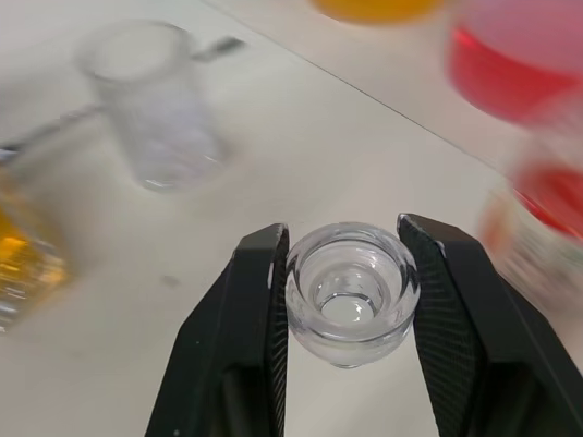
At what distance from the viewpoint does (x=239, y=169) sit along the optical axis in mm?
327

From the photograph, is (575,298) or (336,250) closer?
(336,250)

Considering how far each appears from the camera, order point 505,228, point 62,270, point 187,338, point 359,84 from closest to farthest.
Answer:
point 187,338 < point 505,228 < point 62,270 < point 359,84

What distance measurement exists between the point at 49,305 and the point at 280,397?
0.240m

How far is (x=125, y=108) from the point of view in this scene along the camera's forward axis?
10.11 inches

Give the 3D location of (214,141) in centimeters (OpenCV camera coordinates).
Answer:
(-6.0, -6.0, 33.2)

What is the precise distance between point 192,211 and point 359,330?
0.241m

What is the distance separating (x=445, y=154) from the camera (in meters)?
0.328

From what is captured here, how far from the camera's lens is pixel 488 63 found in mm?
327

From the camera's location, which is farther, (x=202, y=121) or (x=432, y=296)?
(x=202, y=121)

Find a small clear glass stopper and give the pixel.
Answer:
(350,296)

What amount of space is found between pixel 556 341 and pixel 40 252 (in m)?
0.272

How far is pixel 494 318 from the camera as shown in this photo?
61 millimetres

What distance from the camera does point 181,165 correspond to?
30.6 cm

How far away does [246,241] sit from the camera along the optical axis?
86 mm

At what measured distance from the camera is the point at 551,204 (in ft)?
0.499

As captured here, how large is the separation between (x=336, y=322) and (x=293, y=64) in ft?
1.191

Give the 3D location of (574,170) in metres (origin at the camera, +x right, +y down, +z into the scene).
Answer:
(0.097, -0.016, 0.144)
